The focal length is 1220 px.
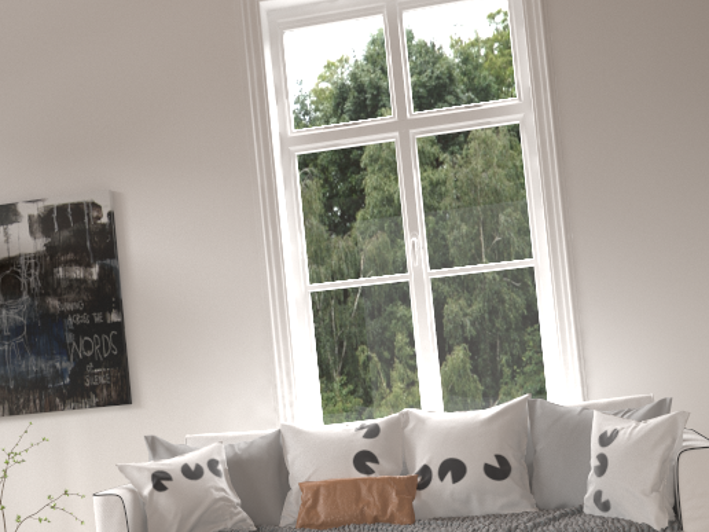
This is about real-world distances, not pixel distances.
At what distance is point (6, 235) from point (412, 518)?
229 centimetres

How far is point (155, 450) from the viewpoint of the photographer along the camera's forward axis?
165 inches

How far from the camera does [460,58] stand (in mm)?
5139

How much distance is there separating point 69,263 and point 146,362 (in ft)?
1.76

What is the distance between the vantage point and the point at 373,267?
514cm

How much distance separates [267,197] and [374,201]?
0.46 m

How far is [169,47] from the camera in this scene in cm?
514

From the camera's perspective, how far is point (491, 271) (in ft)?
16.6

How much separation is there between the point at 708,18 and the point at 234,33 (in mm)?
1858

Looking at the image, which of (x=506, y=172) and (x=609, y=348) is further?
(x=506, y=172)

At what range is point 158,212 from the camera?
5.10 m

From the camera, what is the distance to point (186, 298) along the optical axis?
16.6 ft

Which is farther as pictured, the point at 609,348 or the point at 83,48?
the point at 83,48

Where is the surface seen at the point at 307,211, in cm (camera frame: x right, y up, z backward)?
(-20, 23, -521)

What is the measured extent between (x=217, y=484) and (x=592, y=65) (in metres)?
2.18

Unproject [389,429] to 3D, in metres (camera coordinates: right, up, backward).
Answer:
(0.12, -0.57, -4.24)

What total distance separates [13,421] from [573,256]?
245cm

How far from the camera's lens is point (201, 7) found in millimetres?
5131

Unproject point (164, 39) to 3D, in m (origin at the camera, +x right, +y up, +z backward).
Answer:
(-0.80, 0.95, -5.15)

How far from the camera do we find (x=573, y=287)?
4.78 meters
